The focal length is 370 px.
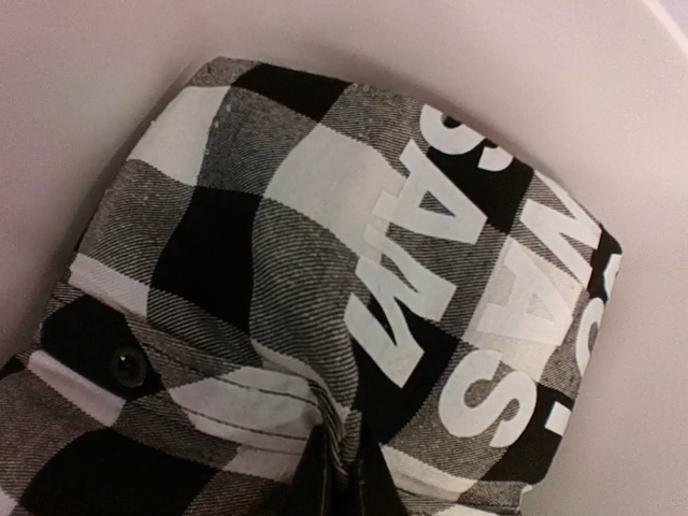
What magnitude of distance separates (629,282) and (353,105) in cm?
15.0

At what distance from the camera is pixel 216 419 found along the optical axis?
87 mm

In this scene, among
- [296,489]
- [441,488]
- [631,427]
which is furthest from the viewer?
[631,427]

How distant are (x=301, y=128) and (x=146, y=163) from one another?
0.049 meters

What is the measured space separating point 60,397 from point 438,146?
0.138m

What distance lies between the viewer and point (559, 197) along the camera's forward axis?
108 millimetres

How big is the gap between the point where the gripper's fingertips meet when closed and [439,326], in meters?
0.041

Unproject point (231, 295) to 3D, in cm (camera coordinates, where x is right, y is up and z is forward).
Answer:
(-2.9, -1.1, 9.5)

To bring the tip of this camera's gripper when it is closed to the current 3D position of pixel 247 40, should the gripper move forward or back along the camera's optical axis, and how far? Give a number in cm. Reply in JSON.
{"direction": "forward", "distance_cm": 3.2}

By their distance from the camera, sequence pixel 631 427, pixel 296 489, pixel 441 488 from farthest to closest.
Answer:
pixel 631 427, pixel 441 488, pixel 296 489

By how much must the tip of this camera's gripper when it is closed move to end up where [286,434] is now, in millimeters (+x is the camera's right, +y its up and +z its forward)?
(-14, 5, -8)

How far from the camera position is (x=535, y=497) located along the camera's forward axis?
0.423ft

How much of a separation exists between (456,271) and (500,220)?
22mm

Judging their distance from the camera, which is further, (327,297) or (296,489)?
(327,297)

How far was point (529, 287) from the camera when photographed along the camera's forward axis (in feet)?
0.332

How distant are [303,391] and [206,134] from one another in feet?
0.256

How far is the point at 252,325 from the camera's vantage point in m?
0.093

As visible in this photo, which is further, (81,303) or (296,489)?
(81,303)

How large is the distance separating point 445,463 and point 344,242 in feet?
0.224

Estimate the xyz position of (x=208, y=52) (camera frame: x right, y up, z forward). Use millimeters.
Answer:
(-51, 78, 121)

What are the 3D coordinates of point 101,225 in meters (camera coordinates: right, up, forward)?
(-0.072, 0.008, 0.095)

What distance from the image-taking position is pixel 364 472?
0.223 ft

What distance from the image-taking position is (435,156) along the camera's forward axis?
4.01 inches

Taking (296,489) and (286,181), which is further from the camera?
(286,181)

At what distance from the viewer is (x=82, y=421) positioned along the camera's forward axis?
3.26 inches

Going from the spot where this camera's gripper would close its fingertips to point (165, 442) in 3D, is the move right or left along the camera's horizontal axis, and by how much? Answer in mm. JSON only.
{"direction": "left", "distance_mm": 49}

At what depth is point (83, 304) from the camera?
9.1 centimetres
